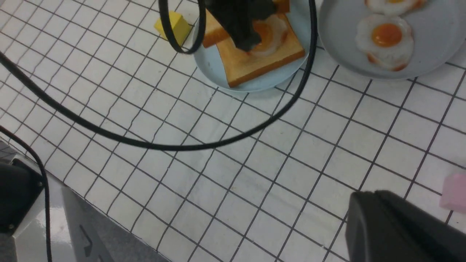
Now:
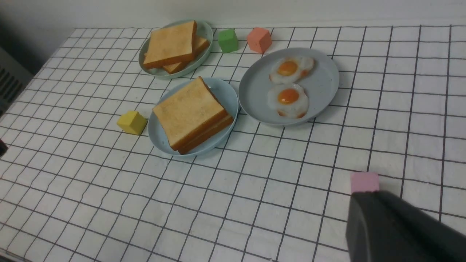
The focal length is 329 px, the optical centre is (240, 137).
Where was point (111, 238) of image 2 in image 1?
[140, 170]
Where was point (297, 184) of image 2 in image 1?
[373, 162]
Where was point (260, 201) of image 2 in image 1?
[322, 172]
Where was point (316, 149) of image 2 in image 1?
[409, 121]
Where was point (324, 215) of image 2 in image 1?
hidden
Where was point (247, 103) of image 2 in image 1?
[326, 32]
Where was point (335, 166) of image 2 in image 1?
[428, 151]
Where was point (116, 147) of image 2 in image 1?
[151, 57]
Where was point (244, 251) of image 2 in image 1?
[292, 228]
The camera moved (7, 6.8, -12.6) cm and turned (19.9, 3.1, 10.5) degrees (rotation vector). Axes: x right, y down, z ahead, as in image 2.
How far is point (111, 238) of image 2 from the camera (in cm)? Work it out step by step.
Match in image 1: (140, 170)
Lens distortion: small
Without the rotation = (140, 170) rotated by (-19.9, -3.1, -10.5) degrees = (127, 319)
Parallax in y = 319 − 238 = 81 px
Pixels from centre = 319 − 137 = 182 px
Depth = (focal length × move down − pixels from centre × move ahead) / parallax = (329 × 6.8 − 182 × (-12.6)) / 81 = (2237.2 − (-2293.2)) / 81 = 4530.4 / 81 = 55.9 cm
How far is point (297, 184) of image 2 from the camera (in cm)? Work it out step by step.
Match in image 1: (373, 162)
Lens distortion: small
Without the rotation = (373, 162) rotated by (-19.9, -3.1, -10.5) degrees = (375, 257)
Parallax in x = 375 − 297 = 78 px
Pixels from centre = 375 − 240 = 135 px
Depth = (focal length × move right − pixels from centre × move ahead) / parallax = (329 × 7 − 135 × (-12.6)) / 78 = (2303 − (-1701)) / 78 = 4004 / 78 = 51.3 cm
